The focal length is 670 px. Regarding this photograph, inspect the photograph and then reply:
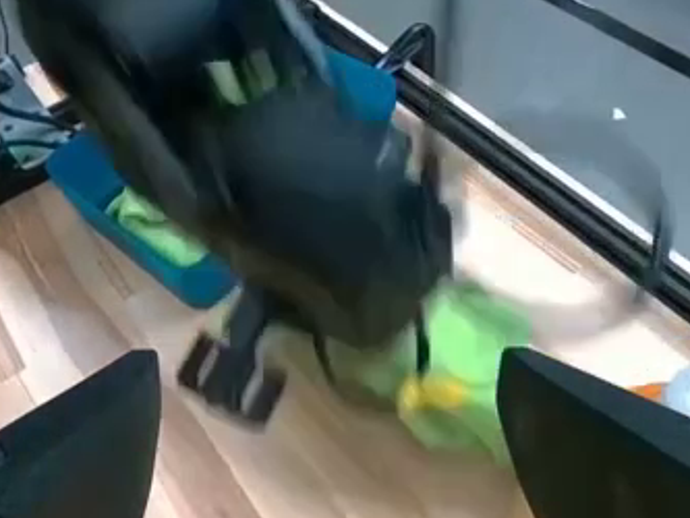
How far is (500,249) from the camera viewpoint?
21.75 inches

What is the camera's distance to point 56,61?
212 mm

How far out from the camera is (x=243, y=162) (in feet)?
0.745

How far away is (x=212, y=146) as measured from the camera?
227mm

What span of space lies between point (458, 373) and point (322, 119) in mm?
236

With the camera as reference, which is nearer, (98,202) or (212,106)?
(212,106)

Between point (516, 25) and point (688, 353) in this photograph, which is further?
point (516, 25)

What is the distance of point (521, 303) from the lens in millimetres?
522

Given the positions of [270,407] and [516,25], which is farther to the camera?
[516,25]

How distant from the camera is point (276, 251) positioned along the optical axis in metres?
0.230

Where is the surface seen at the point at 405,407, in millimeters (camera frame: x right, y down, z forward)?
(38, 96, 445)

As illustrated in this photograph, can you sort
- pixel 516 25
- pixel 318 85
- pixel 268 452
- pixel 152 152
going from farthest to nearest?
1. pixel 516 25
2. pixel 268 452
3. pixel 318 85
4. pixel 152 152

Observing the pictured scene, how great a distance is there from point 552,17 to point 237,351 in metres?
2.104

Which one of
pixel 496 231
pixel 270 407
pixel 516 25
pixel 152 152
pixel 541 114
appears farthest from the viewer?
pixel 516 25

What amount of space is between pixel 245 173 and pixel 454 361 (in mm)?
244

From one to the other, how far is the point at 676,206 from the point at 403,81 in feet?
4.179

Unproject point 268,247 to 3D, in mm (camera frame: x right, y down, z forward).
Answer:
(-27, -4, 232)

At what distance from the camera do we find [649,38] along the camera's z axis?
2.080 metres

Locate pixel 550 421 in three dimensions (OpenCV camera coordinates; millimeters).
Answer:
(27, 22, 93)

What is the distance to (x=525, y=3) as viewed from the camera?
7.279 ft

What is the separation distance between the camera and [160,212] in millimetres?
243

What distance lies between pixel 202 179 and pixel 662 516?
7.15 inches

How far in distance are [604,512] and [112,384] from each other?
6.2 centimetres
